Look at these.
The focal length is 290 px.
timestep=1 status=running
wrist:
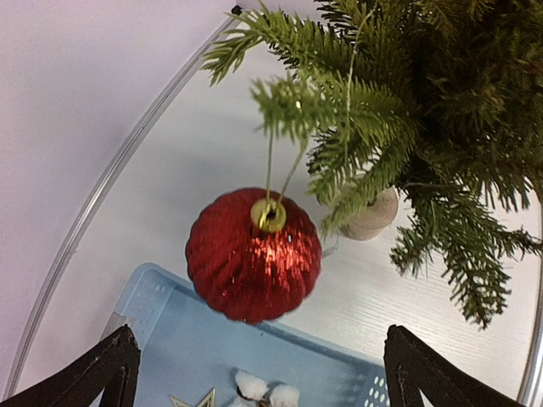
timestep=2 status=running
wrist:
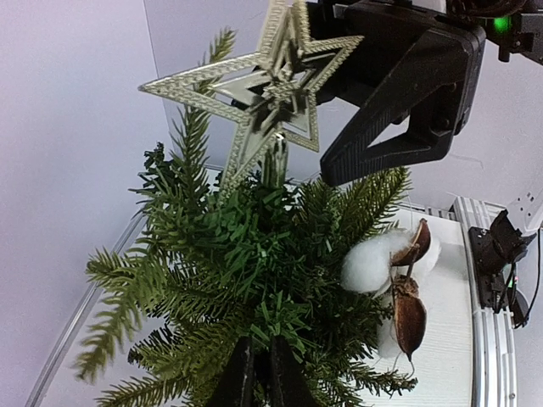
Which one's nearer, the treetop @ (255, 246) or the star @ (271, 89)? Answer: the star
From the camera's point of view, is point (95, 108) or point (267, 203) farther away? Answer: point (95, 108)
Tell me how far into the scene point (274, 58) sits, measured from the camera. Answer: 9.1 cm
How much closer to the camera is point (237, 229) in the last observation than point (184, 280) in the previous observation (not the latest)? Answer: 16.7 cm
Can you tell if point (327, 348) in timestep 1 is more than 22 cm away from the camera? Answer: yes
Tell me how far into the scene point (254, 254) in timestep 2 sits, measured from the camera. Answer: 11.9 cm
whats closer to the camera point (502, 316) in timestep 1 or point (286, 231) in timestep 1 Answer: point (286, 231) in timestep 1
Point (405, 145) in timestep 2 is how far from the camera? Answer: 12.3 cm
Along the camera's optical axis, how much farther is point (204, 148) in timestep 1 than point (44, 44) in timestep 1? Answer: 18.4 cm
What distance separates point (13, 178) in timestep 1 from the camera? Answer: 27.2 cm
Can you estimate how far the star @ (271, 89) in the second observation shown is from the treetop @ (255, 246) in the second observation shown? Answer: 6.2 cm
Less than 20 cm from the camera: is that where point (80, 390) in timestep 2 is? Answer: no
